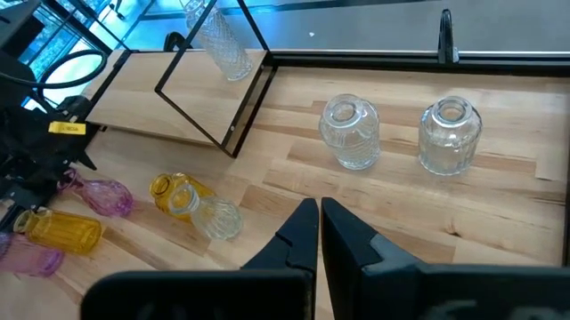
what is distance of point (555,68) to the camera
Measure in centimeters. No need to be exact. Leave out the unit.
35
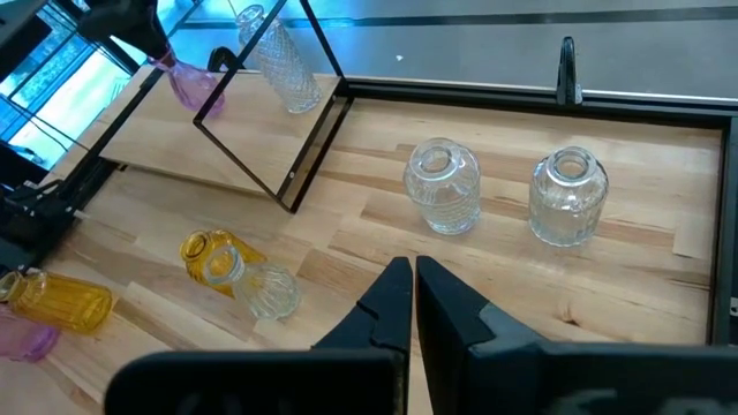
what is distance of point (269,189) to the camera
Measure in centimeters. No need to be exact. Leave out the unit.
45
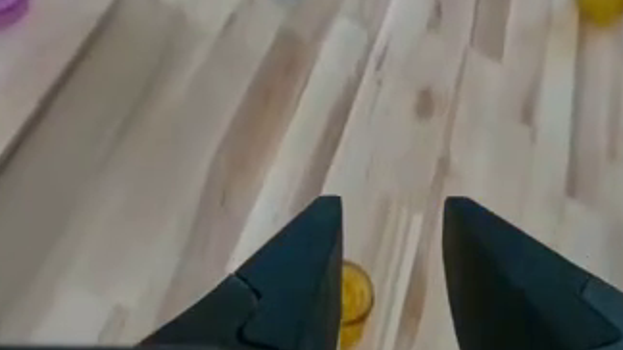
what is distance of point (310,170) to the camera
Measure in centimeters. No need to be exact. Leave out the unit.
50
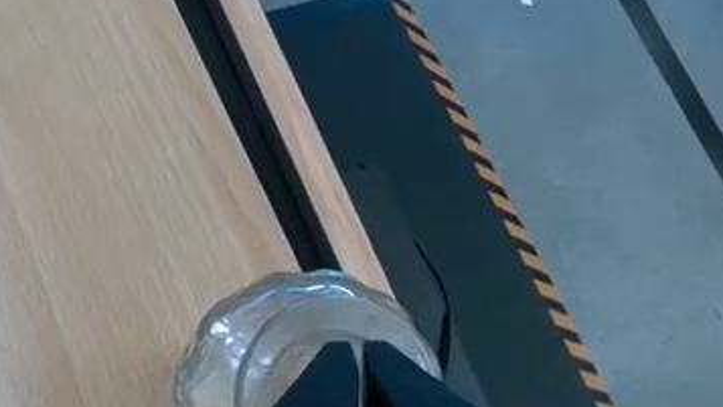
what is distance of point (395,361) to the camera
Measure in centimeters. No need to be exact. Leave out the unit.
9
